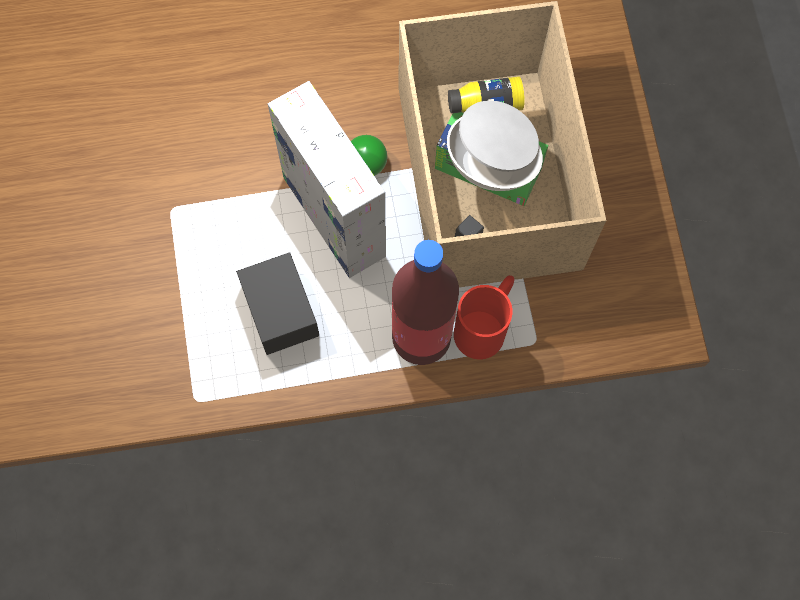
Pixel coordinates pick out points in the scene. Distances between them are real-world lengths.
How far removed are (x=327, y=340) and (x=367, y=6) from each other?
1.629ft

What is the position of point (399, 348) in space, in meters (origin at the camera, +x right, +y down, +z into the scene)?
(-0.001, 0.061, 1.434)

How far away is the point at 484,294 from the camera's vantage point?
1.413 meters

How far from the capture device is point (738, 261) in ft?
7.257

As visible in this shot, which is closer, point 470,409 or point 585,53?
point 585,53

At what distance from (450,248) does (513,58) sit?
1.116ft

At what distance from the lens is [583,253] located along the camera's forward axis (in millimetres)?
1439

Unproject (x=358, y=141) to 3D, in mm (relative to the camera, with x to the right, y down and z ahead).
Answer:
(-54, -208, 1499)

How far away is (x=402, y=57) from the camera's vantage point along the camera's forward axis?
1.450 meters

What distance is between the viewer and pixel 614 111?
157.6cm

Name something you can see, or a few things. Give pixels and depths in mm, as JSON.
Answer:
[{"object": "coaster", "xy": [498, 136], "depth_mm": 1428}, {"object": "mug", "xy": [483, 318], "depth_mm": 1475}]

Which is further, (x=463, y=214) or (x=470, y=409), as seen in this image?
(x=470, y=409)

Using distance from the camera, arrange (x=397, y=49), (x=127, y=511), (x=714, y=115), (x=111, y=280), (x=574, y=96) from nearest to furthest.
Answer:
(x=574, y=96)
(x=111, y=280)
(x=397, y=49)
(x=127, y=511)
(x=714, y=115)

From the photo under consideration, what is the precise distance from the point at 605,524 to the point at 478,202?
791mm

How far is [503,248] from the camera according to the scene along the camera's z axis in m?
1.378

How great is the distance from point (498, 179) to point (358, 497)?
826 millimetres

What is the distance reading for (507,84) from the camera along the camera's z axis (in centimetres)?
145.9

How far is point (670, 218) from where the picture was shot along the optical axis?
152.6 cm
